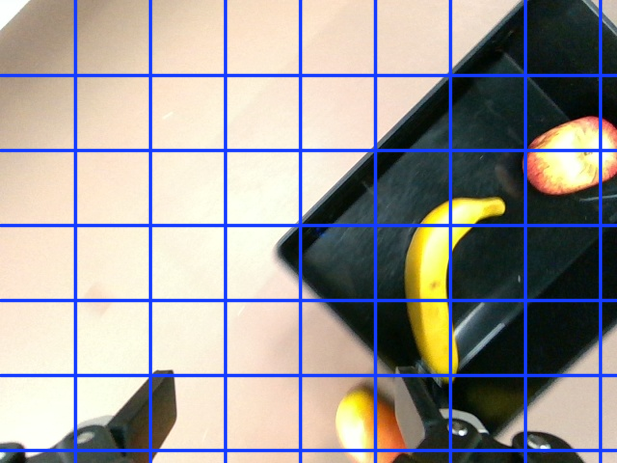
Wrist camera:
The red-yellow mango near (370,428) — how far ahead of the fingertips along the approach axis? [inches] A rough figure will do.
About 7 inches.
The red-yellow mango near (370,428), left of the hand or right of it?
Right.
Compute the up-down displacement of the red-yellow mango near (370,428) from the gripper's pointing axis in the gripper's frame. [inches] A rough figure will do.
Down by 6 inches.
